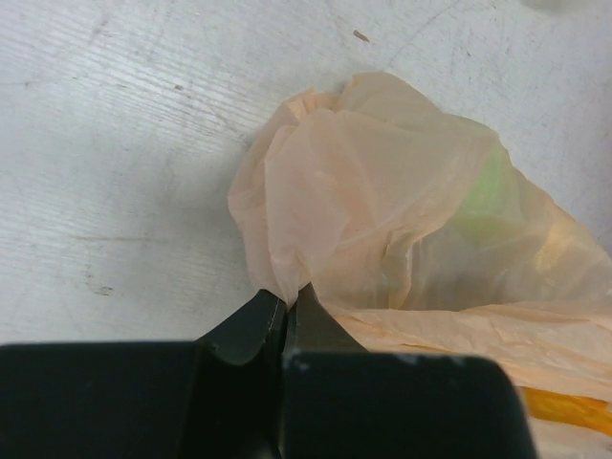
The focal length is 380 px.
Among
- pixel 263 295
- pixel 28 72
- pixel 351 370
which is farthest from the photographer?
pixel 28 72

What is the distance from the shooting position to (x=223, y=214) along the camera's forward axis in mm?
244

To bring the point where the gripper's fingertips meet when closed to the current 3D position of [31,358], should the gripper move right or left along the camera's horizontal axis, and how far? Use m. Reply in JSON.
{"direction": "left", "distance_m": 0.019}

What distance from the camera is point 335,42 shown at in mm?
244

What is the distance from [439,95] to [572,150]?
15.8 cm

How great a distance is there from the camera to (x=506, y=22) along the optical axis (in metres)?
0.28

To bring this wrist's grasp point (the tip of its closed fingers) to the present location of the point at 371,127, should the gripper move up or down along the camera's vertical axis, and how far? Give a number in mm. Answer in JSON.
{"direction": "up", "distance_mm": 77}

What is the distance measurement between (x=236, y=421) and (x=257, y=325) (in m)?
0.03

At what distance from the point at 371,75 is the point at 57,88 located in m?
0.19

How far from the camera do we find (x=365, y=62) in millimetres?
254

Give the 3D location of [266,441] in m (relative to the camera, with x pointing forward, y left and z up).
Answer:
(0.072, 0.007, -0.040)

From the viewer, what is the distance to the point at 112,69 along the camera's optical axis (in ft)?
0.67

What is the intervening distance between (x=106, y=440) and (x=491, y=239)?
27.3cm

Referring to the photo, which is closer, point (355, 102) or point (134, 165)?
point (134, 165)

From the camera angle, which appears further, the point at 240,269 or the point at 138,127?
the point at 240,269

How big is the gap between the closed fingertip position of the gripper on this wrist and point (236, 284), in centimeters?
11.8

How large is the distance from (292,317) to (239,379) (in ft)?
0.17

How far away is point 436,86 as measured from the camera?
276 millimetres

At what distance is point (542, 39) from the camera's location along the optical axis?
0.983 feet

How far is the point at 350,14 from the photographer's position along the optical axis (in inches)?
9.58

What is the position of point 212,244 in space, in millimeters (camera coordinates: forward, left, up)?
(247, 60, -7)

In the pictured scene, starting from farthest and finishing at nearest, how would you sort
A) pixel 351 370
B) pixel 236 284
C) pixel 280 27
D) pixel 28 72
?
1. pixel 236 284
2. pixel 280 27
3. pixel 28 72
4. pixel 351 370

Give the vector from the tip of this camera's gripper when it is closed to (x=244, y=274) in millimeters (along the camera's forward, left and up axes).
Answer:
(109, 36, -11)

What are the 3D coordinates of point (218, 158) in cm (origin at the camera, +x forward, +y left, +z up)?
(23.5, 5.4, 4.7)

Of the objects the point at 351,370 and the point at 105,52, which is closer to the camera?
the point at 351,370

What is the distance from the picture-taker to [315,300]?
0.351 feet

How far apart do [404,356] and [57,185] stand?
9.17 inches
